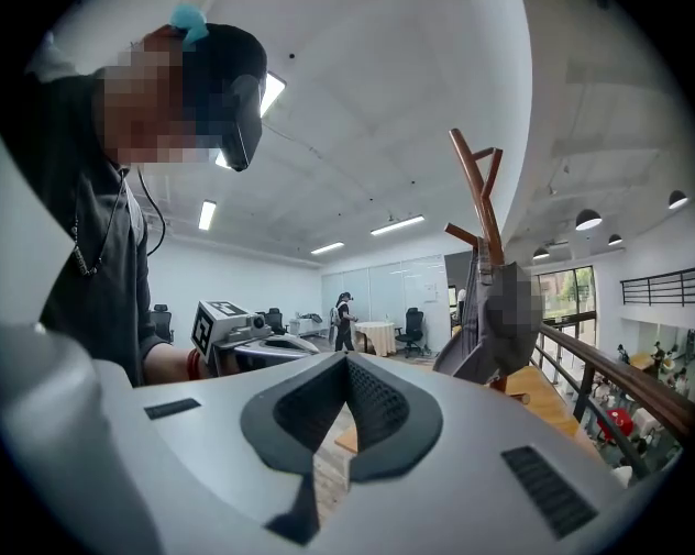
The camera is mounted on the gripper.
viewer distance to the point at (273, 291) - 4.75m
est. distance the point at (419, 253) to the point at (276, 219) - 3.75m
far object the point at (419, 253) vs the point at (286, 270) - the point at (286, 270)
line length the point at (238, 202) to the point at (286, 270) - 2.51m
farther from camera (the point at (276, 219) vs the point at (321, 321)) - the point at (321, 321)
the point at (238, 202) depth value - 3.16m
